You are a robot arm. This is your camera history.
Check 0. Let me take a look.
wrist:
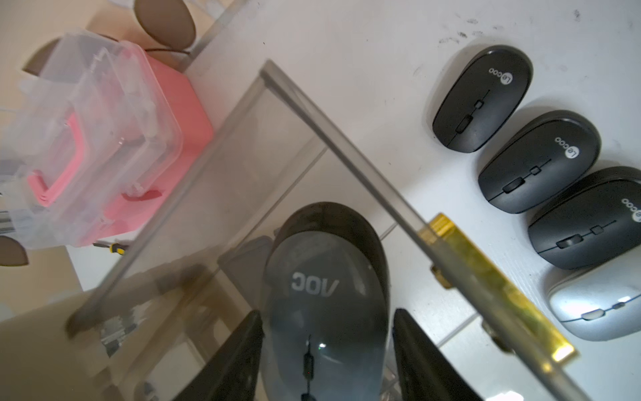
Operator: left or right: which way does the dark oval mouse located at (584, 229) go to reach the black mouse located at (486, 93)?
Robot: left
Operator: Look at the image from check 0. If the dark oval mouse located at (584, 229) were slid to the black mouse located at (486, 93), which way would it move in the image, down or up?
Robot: up
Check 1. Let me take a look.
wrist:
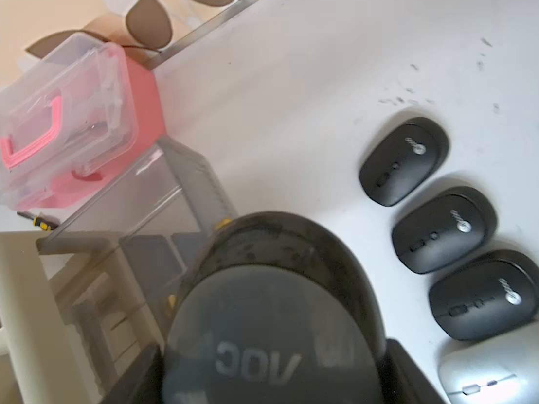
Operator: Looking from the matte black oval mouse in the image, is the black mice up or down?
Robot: up
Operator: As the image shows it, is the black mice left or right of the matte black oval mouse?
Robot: left
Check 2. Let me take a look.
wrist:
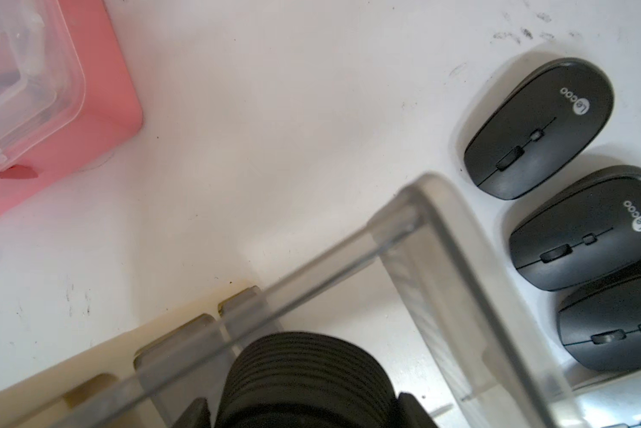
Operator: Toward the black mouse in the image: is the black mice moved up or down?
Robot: down
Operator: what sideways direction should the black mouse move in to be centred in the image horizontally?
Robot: left
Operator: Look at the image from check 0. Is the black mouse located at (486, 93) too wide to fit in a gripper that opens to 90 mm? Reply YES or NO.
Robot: NO
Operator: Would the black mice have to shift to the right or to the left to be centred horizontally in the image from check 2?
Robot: left
